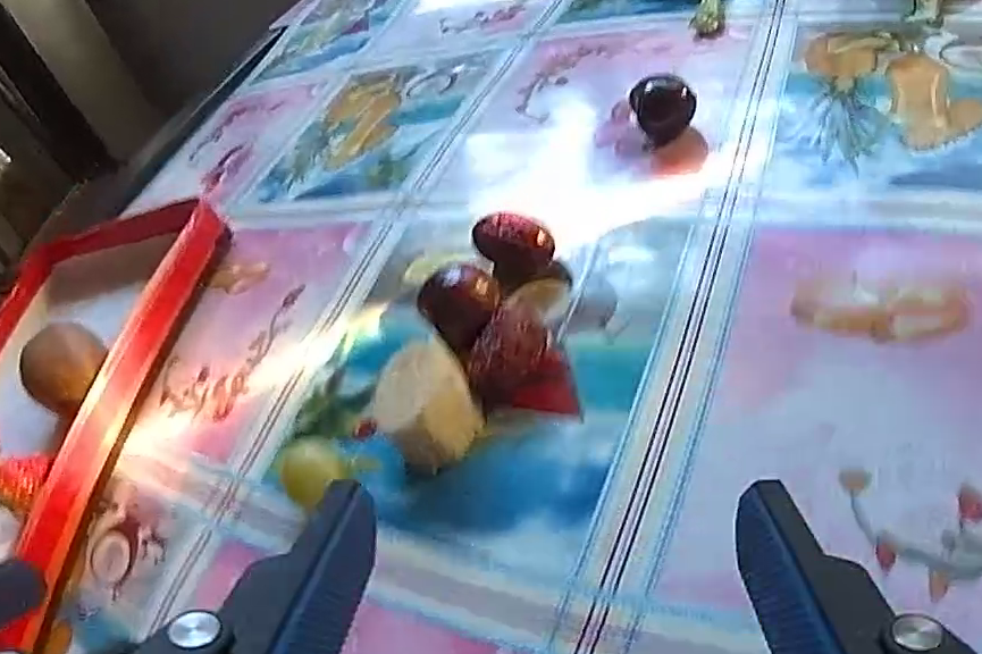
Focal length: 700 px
### Planning a pinch grasp on the dark cherry at column 461, row 295: how wide is it?
Looks like 2.4cm.

### How far from the camera would you say the dark cherry at column 461, row 295 is?
The depth is 21.6cm.

